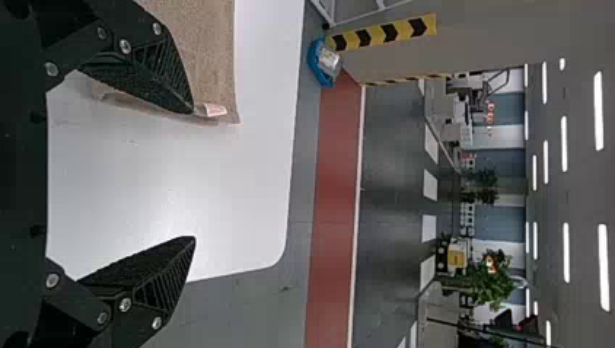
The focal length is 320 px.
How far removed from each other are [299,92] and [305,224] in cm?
91.5

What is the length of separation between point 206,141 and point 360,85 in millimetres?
2968

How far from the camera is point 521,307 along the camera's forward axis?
1024.0 centimetres

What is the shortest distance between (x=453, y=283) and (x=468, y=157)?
7579 millimetres

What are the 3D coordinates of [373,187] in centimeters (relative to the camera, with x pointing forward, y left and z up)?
(358.8, -75.4, -14.9)

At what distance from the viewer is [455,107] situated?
6.884m

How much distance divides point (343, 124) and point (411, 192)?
10.006 ft

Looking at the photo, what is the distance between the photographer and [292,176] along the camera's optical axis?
207.6 centimetres

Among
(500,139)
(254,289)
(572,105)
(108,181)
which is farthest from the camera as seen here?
(500,139)

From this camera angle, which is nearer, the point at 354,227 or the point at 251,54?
the point at 251,54

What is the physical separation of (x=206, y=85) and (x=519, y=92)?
15.152 metres

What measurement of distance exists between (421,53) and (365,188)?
4.803 feet

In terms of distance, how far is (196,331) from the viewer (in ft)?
4.605

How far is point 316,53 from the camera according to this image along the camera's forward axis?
7.138ft

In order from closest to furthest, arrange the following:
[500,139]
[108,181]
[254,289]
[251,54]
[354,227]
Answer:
[108,181]
[251,54]
[254,289]
[354,227]
[500,139]

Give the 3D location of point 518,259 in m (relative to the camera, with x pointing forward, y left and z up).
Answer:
(12.487, -8.469, -3.461)

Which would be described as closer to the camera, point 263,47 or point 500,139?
point 263,47

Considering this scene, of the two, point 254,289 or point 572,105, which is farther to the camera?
point 572,105

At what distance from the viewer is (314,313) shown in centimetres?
236.4

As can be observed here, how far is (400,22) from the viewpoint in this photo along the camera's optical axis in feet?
6.972

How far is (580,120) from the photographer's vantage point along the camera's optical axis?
5894 millimetres

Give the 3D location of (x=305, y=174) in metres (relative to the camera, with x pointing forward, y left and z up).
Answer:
(2.224, 0.014, 0.000)

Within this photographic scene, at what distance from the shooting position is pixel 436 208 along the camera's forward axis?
7.901 metres
